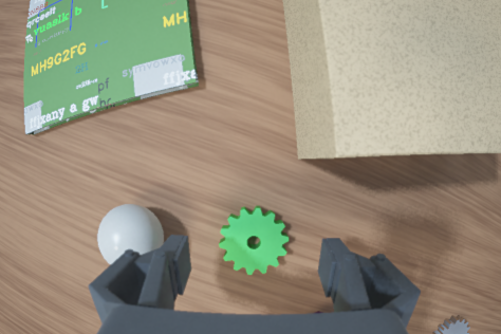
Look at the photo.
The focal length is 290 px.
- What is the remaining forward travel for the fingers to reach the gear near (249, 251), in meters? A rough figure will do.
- Something like 0.03 m.
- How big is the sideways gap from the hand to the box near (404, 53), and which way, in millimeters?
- Around 60 mm to the right.
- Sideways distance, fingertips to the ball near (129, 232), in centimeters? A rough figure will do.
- About 7 cm to the left, I think.
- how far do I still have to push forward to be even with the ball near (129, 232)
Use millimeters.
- Estimated 7 mm.
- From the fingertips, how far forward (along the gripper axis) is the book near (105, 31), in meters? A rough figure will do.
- Looks like 0.06 m.
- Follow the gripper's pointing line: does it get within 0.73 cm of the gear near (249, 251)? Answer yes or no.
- no
